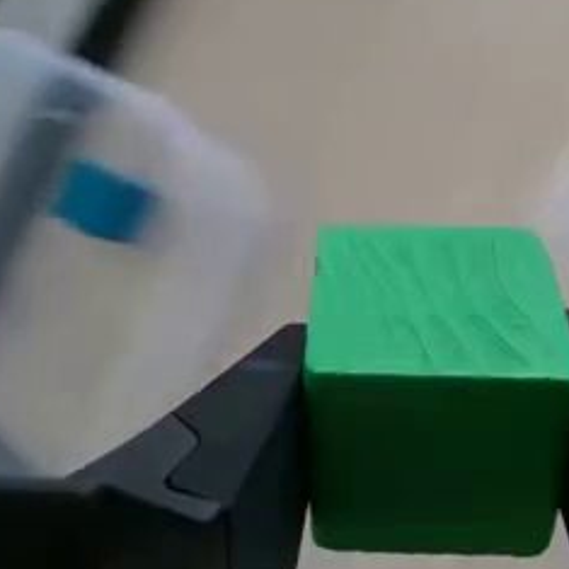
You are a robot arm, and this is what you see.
Is the green block @ (x=432, y=388) closer to the camera or farther from it than the blue block @ (x=105, y=202)?
[A] farther
[B] closer
B
Give the horizontal direction the green block @ (x=432, y=388) has to move in to be centred in the image.
[A] right
[B] left
B
Is the width of the blue block @ (x=105, y=202) shorter than 80 mm?
[A] No
[B] Yes
B
